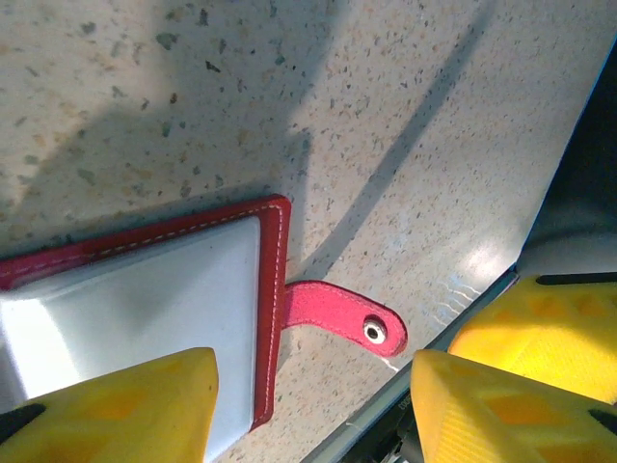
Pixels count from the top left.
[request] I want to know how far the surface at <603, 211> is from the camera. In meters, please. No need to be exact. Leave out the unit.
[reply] 0.47
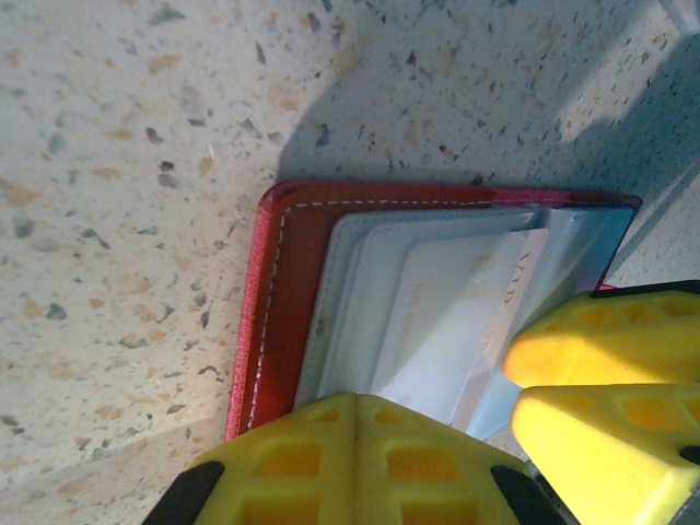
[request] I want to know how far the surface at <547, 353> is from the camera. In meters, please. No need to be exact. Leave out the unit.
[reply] 0.13
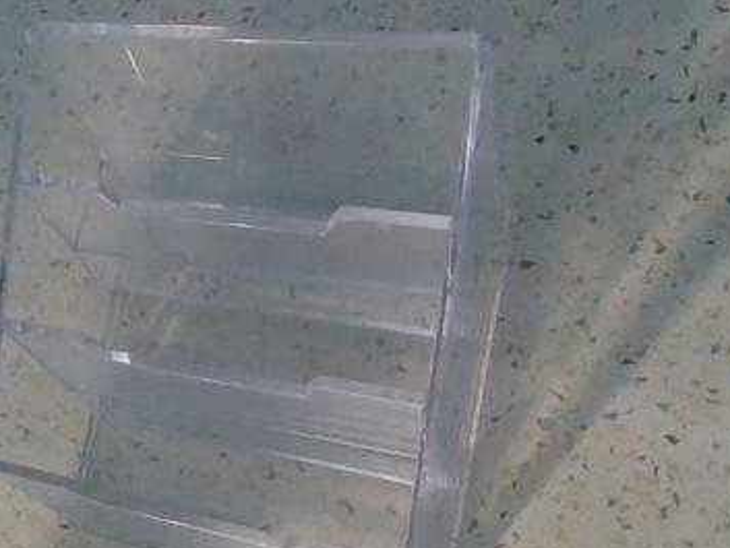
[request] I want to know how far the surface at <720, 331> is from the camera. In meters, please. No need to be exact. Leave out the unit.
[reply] 0.19
